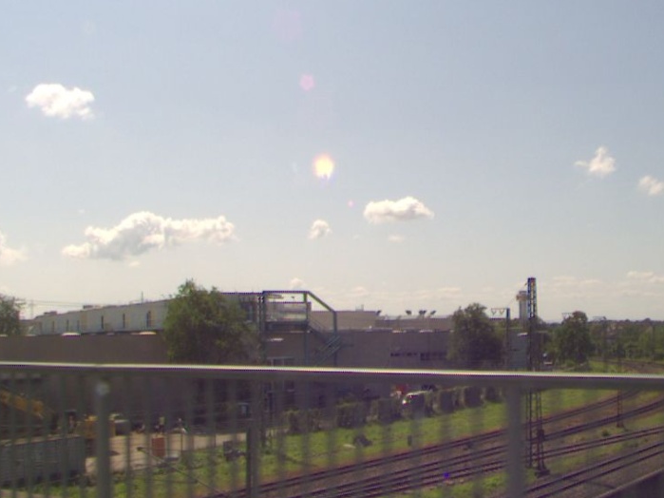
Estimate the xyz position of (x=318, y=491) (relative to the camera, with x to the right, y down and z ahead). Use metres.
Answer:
(-0.69, 14.11, 55.60)

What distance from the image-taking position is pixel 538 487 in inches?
2168

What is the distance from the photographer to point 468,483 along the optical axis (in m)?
58.4

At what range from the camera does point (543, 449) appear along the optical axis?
74409mm

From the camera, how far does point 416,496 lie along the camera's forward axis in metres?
52.4

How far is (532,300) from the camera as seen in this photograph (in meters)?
62.5

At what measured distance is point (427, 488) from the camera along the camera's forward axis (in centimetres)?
5611

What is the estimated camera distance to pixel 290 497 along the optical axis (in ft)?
175

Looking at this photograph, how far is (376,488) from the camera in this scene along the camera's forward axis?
185ft

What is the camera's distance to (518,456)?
3.67 meters
